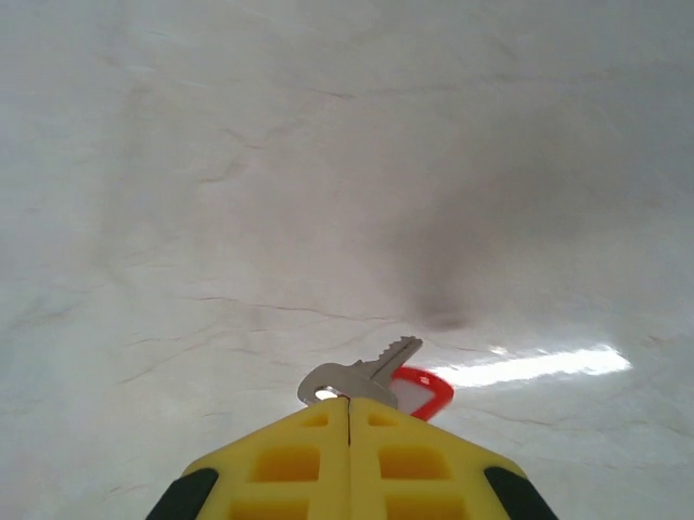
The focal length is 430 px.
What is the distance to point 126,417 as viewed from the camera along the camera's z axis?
0.743ft

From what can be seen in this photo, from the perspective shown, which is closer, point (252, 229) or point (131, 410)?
point (252, 229)

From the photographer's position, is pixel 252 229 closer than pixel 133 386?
Yes

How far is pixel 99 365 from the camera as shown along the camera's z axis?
22.4 cm

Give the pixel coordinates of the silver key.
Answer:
[363, 375]

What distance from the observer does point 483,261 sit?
14.5cm

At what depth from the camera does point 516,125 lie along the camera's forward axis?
13.2 centimetres

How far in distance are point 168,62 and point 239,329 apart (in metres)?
0.113

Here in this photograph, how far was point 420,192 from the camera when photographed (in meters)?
0.147

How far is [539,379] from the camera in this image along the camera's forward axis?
0.148 meters

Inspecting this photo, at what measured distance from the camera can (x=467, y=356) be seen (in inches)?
6.08

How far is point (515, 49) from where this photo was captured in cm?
12.7

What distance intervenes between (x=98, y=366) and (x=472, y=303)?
195 millimetres

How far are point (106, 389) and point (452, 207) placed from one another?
0.202 metres

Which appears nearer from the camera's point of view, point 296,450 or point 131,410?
point 296,450

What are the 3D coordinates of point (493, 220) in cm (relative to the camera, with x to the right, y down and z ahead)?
(5.0, -1.4, 14.1)

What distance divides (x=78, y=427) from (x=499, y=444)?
22.8cm

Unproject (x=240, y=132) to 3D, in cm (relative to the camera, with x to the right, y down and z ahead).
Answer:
(-3.9, -5.0, 16.5)
